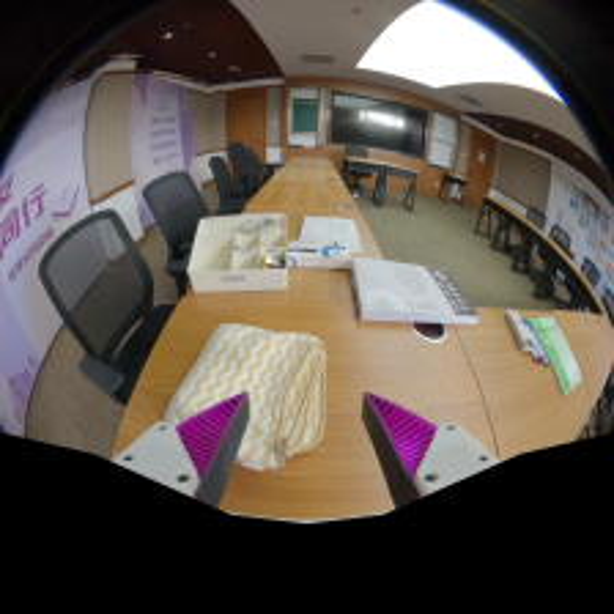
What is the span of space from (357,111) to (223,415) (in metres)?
5.724

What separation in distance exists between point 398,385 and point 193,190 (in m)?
1.463

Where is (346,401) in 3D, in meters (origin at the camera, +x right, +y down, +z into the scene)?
(0.056, 0.137, 0.322)

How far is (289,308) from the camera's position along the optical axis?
1.544 feet

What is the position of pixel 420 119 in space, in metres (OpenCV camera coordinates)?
(2.603, -4.286, 3.695)

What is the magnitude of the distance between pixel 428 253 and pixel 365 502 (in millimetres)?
2658

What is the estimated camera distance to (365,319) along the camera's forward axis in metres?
0.450

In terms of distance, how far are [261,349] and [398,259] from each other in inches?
86.25

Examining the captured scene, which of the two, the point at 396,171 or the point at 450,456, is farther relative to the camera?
the point at 396,171

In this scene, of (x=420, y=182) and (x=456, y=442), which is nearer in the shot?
(x=456, y=442)

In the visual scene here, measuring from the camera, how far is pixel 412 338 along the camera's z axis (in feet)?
1.372

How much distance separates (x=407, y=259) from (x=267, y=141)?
4217mm

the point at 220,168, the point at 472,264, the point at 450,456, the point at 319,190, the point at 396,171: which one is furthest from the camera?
the point at 396,171

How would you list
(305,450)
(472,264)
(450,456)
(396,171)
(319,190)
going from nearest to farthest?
(450,456) → (305,450) → (319,190) → (472,264) → (396,171)

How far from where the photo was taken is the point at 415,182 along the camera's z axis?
3198mm

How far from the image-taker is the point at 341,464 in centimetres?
24.9

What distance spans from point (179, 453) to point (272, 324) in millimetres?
362

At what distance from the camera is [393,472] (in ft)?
0.259

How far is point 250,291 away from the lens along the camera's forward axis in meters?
0.506

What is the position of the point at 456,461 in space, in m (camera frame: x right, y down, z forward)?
(0.057, 0.060, 0.063)

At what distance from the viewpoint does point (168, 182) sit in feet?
3.348

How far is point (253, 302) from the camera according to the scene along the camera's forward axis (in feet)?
1.573

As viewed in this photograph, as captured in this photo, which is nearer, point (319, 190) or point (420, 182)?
point (319, 190)
